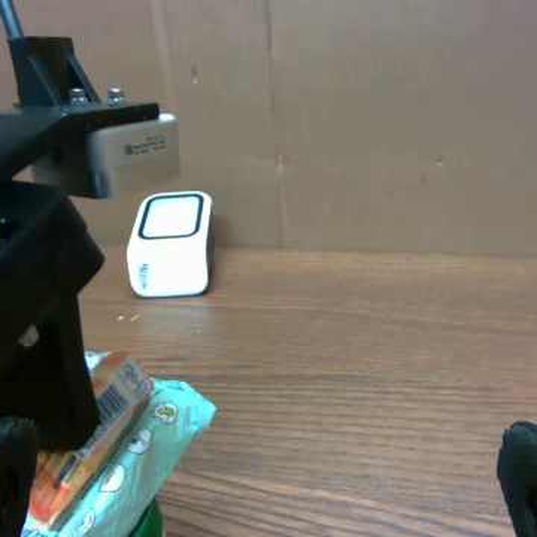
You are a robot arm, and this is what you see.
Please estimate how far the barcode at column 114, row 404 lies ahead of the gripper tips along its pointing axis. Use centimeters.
8.3
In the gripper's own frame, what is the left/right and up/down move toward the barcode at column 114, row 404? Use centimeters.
6.4 to the left / 6.2 down
